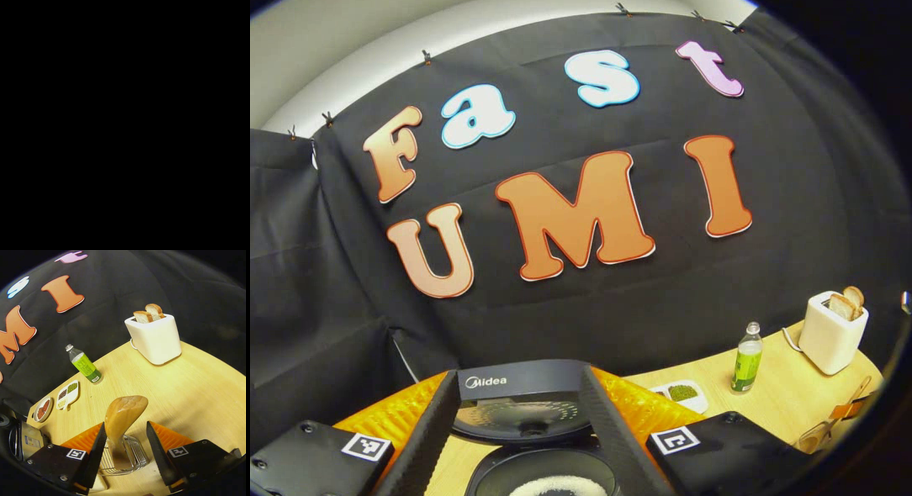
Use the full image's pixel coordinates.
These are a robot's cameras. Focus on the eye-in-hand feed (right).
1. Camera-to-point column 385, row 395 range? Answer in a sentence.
From the lens, point column 385, row 395 is about 64 cm away.
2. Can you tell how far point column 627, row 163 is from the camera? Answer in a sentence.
The camera sees point column 627, row 163 at a depth of 65 cm.
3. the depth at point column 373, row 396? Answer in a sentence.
Relative to the camera, point column 373, row 396 sits at a depth of 58 cm.
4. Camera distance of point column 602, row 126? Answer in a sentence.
Point column 602, row 126 is at a depth of 64 cm.
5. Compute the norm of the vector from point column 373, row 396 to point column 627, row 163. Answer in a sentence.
The straight-line distance between point column 373, row 396 and point column 627, row 163 is 117 cm.
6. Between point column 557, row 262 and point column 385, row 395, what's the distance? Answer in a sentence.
The actual distance between point column 557, row 262 and point column 385, row 395 is close to 85 cm.
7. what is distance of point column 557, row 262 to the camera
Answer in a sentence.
The range from the camera to point column 557, row 262 is 70 cm.
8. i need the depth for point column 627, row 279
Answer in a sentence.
From the lens, point column 627, row 279 is about 70 cm away.
